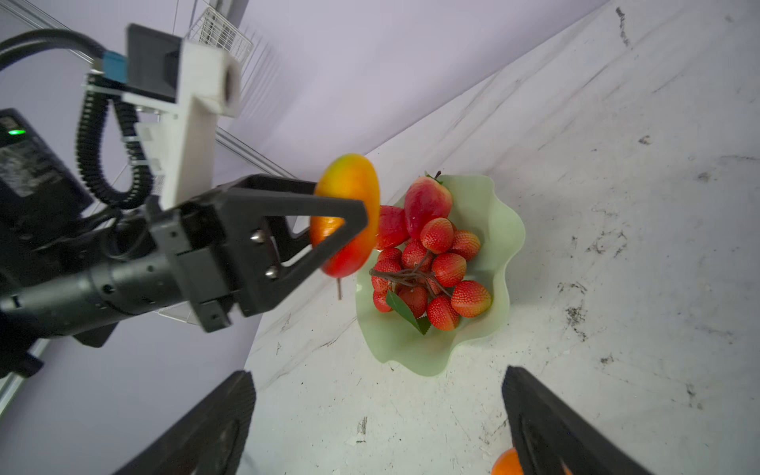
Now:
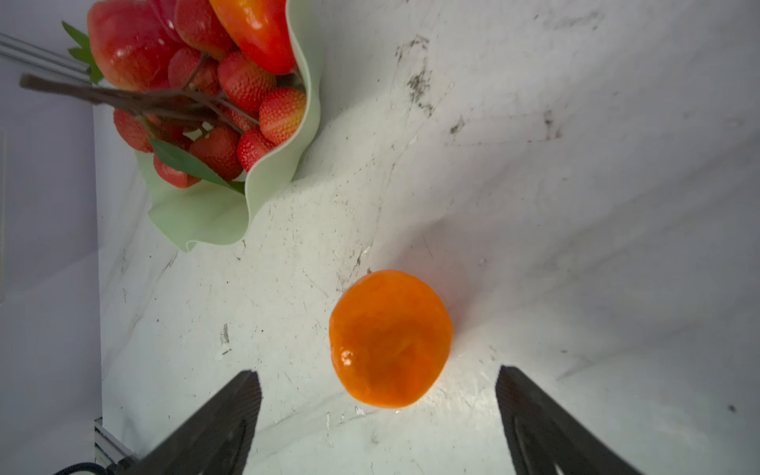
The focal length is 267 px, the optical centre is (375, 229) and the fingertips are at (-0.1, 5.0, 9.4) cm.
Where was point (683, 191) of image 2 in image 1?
out of view
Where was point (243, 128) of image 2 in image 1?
[436, 293]
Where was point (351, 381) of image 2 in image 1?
out of view
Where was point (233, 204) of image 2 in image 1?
[412, 336]
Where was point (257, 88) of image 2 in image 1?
[456, 278]
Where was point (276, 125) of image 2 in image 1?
[464, 306]
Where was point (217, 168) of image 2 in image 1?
[415, 313]
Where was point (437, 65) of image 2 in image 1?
[593, 309]
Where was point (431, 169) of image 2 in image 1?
[581, 381]
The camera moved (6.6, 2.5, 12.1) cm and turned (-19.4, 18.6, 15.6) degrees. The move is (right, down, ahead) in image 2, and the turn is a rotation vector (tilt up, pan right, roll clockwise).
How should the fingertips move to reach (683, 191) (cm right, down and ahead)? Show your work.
Match in image 1: out of view, so can't triangulate
Depth ≈ 9.9 cm
Right of the camera = (x - centre x) · depth / focal length = (683 - 375) · 9.9 / 267 = 11.4 cm
Down from the camera = (y - centre y) · depth / focal length = (191 - 229) · 9.9 / 267 = -1.4 cm
From the fingertips = (right, down, depth) - fingertips = (11.4, -1.4, 9.9) - (-0.1, 5.0, 9.4) = (11.5, -6.4, 0.5) cm
Between the fingers? no
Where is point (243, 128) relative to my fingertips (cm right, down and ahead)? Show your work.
Match in image 1: (436, 293)
Lens distortion: small
Without the rotation = (436, 293) rotated by (19.4, -18.6, -15.6) degrees = (350, 195)
Disparity in x = 350 - 243 = 107 px
Pixels from centre = 350 - 375 = -25 px
Depth = (focal length · move right - pixels from centre · move ahead) / disparity = (267 · 6.6 - (-25) · 12.1) / 107 = (1762.2 - (-302.5)) / 107 = 2064.7 / 107 = 19.3 cm
Right of the camera ≈ -9.5 cm
Down from the camera ≈ -6.9 cm
From the fingertips = (right, down, depth) - fingertips = (-9.5, -6.9, 19.3) - (-0.1, 5.0, 9.4) = (-9.4, -11.9, 9.9) cm
Between the fingers? no
